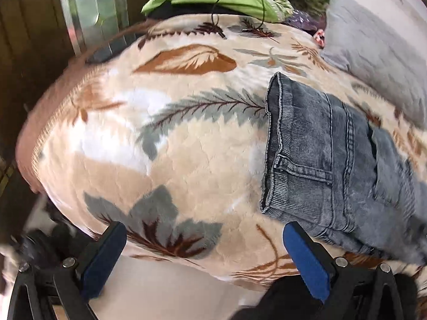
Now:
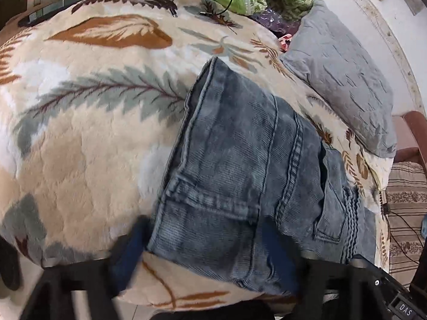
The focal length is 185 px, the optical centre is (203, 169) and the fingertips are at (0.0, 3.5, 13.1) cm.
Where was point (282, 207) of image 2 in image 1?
[347, 175]
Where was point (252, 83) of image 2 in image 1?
[308, 86]
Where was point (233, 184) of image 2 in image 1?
[312, 158]
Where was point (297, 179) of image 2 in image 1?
[354, 153]
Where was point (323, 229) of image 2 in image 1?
[382, 192]
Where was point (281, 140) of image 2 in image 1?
[338, 126]
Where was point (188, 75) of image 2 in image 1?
[259, 88]
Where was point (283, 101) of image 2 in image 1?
[332, 96]
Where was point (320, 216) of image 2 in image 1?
[376, 180]
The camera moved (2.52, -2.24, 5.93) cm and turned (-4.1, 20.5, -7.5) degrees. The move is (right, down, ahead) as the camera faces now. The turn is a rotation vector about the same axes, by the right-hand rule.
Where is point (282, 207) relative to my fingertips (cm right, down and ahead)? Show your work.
Same point in image 1: (347, 175)
Lens distortion: noticeable, but triangulation still works here
Corrected for the turn = (347, 175) rotated by (4.1, -20.5, 7.5) degrees = (260, 173)
Parallax in y = 173 - 207 = -34 px
Pixels from centre = 173 - 169 = 4 px
Depth = (focal length * move down - pixels from centre * move ahead) / parallax = (185 * (-2.24) - 4 * 5.93) / (-34) = (-414.4 - 23.72) / (-34) = -438.12 / (-34) = 12.9 cm
Right of the camera: about 6.0 cm
Down from the camera: about 2.9 cm
From the fingertips = (right, down, depth) - fingertips = (6.0, 2.9, 12.9) - (0.0, 3.5, 13.1) = (6.0, -0.6, -0.2) cm
Between the fingers? no
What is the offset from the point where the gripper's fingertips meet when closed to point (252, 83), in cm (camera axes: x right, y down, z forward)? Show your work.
Same point in image 1: (308, 86)
Lens distortion: too large to triangulate
Depth: about 14.9 cm
Right of the camera: about 4.4 cm
Down from the camera: about -7.8 cm
From the fingertips = (right, down, depth) - fingertips = (4.4, -7.8, 14.9) - (0.0, 3.5, 13.1) = (4.4, -11.3, 1.8) cm
Between the fingers? no
